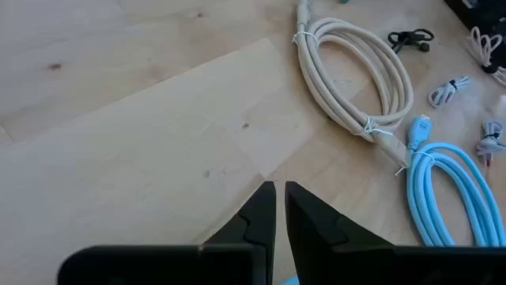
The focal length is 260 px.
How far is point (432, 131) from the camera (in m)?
0.290
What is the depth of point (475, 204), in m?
0.264
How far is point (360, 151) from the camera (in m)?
0.221
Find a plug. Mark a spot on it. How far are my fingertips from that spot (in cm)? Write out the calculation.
Where the fingertips would meet: at (278, 190), depth ≈ 11.0 cm
Plug: at (421, 129), depth ≈ 25.8 cm
Forward = object depth − fingertip depth = 25.8 − 11.0 = 14.8 cm
Right of the fingertips ≈ 15.9 cm
Down from the fingertips ≈ -3.5 cm
Distance = √(forward² + right² + down²) = √(14.8² + 15.9² + (-3.5)²) = 22.0 cm
